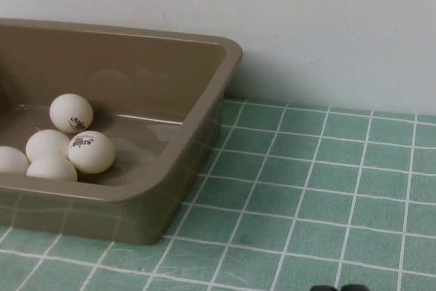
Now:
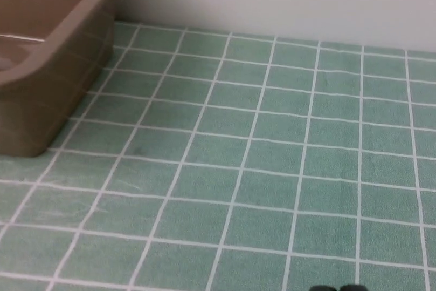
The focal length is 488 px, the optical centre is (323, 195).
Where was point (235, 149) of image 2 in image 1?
[334, 238]
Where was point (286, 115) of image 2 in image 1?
[384, 200]
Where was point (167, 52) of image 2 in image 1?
[269, 130]
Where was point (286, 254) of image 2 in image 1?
out of view
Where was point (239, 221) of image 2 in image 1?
out of view
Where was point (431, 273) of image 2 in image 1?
out of view
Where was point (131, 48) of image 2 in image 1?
[236, 126]
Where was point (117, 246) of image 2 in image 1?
out of view
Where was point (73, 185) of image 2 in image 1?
[185, 276]
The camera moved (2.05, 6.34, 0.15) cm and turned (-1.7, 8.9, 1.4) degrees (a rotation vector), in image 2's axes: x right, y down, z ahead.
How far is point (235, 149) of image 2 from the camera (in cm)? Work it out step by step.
In image 1: (334, 238)
Lens distortion: small
Without the rotation = (334, 238) rotated by (1.7, -8.9, -1.4) degrees = (259, 224)
Shift in y = 224 - 149 = 75 px
Pixels from centre = 224 - 195 = 29 px
Depth = (focal length * move down - pixels from centre * move ahead) / shift = (488 * 6.34 - 29 * 0.15) / 75 = (3093.92 - 4.35) / 75 = 3089.57 / 75 = 41.2 cm
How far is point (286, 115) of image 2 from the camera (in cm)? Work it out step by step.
In image 1: (384, 200)
Lens distortion: small
Without the rotation = (384, 200) rotated by (1.7, -8.9, -1.4) degrees = (308, 185)
Shift in y = 185 - 115 = 70 px
Pixels from centre = 185 - 195 = -10 px
Depth = (focal length * move down - pixels from centre * move ahead) / shift = (488 * 6.34 - (-10) * 0.15) / 70 = (3093.92 - (-1.5)) / 70 = 3095.42 / 70 = 44.2 cm
